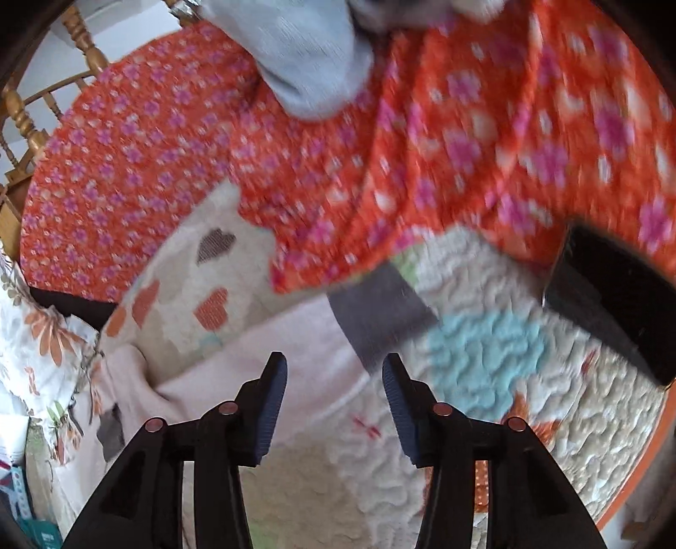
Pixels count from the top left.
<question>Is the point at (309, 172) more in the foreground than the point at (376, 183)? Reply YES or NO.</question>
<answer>NO</answer>
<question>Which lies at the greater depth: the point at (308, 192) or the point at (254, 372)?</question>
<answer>the point at (308, 192)</answer>
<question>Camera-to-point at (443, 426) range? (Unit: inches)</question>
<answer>2.6 inches</answer>
